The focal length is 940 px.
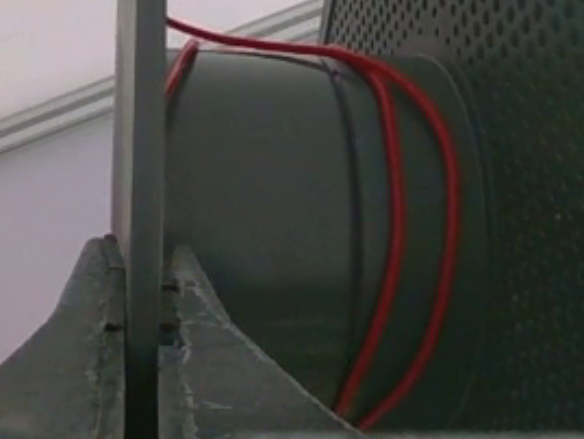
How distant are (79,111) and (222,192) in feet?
2.766

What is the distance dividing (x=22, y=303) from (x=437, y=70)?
0.823m

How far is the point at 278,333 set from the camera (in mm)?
165

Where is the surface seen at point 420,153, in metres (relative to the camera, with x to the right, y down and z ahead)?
(0.022, -0.012, 0.174)

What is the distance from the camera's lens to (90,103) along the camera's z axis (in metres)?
0.972

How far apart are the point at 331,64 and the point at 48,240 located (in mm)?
811

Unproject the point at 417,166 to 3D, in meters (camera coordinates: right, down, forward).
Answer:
(0.022, -0.010, 0.173)

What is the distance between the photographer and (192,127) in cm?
16.9

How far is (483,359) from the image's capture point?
0.545 feet

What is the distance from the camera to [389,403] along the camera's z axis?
0.172 metres

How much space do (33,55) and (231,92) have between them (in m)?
0.748

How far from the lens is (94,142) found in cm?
98.1

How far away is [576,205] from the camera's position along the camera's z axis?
0.142m

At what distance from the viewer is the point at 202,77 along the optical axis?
176 millimetres

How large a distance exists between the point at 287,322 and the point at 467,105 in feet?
0.167

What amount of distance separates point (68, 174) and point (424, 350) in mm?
848

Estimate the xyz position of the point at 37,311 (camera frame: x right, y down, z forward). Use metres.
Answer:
(-0.260, 0.094, 0.933)

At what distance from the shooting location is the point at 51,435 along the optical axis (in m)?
0.077
